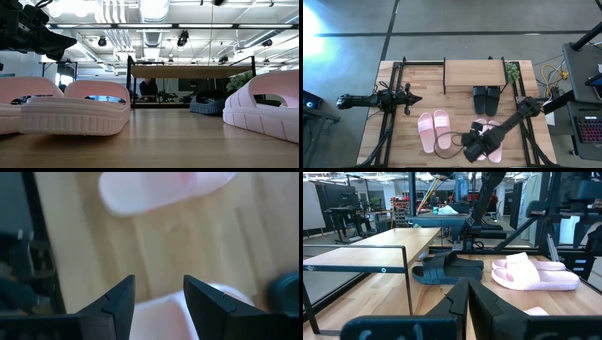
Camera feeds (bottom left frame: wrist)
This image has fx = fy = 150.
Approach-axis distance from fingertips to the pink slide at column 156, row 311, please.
Roughly 10.3 cm

